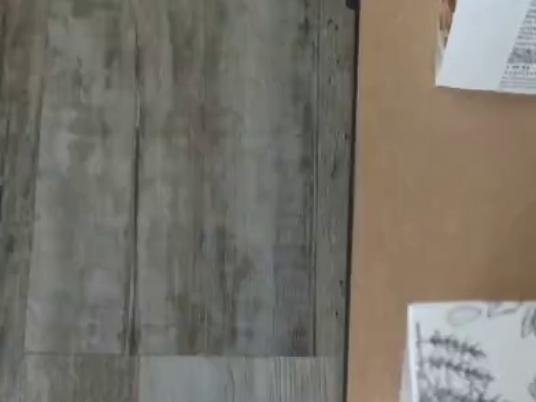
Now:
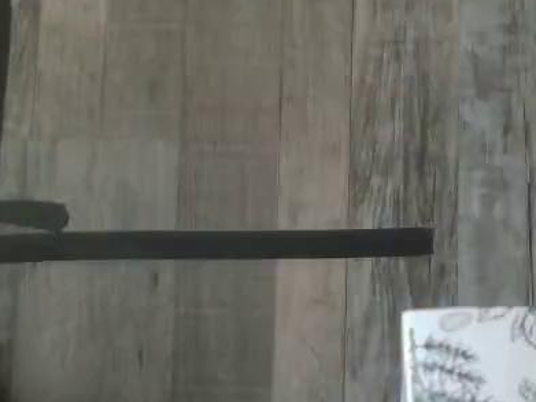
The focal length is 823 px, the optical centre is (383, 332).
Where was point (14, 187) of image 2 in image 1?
out of view
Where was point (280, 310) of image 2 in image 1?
out of view
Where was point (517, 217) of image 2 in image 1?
[119, 172]
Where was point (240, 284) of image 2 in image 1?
out of view
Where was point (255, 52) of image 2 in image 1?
out of view
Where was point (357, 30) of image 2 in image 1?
out of view
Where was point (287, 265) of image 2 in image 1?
out of view
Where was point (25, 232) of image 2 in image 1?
out of view
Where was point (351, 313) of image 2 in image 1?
out of view
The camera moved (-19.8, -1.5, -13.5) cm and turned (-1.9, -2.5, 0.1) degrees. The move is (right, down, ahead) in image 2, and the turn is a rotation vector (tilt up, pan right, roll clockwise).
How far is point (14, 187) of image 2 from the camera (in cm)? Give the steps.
Match in image 1: out of view, so can't triangulate
Depth by eye ≈ 54.7 cm
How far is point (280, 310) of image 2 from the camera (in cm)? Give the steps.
Match in image 1: out of view, so can't triangulate
Depth by eye ≈ 53.5 cm
